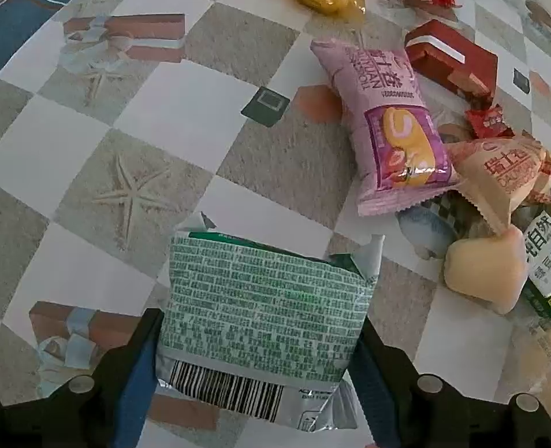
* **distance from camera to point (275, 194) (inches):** 7
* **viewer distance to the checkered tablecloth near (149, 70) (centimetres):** 19
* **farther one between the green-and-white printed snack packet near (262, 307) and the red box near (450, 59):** red box
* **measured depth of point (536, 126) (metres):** 0.23
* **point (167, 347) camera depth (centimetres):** 10
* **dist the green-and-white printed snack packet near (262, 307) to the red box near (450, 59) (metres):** 0.21
